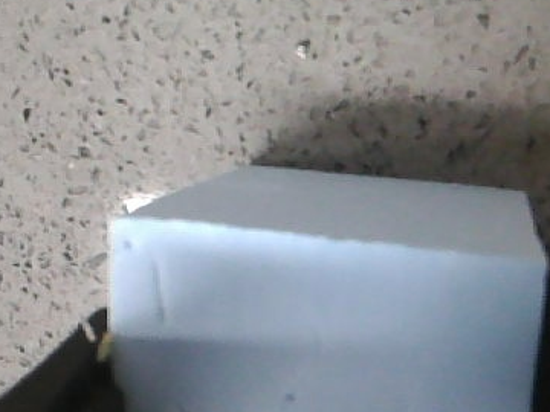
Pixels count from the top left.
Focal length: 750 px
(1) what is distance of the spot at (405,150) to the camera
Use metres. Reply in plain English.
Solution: Along the camera's viewing axis, the spot at (405,150) is 0.154 m out.
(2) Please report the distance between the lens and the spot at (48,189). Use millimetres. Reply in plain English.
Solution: Measured from the camera, the spot at (48,189) is 177 mm away.
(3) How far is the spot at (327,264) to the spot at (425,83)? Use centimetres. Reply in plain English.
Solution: The distance from the spot at (327,264) to the spot at (425,83) is 6.5 cm.
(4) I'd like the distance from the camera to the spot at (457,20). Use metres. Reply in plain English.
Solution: The camera sees the spot at (457,20) at a depth of 0.147 m.
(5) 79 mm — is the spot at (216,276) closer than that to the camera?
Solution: No.
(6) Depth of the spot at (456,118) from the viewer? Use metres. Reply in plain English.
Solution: The spot at (456,118) is at a depth of 0.150 m.
